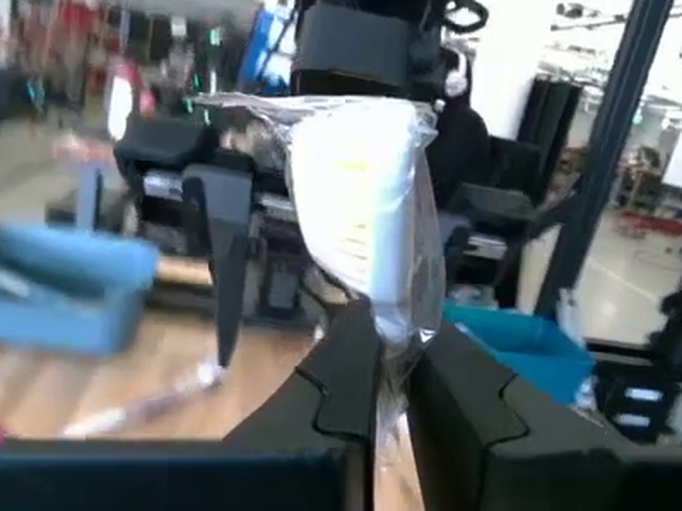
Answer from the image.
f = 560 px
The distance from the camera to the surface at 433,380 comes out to 78 mm.
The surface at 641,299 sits 4102 mm from the camera.
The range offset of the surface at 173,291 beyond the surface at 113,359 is 150 mm.
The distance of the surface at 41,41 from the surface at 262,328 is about 4948 mm.
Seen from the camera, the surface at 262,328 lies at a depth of 688 mm.
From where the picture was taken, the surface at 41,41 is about 4559 mm away.
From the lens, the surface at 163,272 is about 767 mm away.
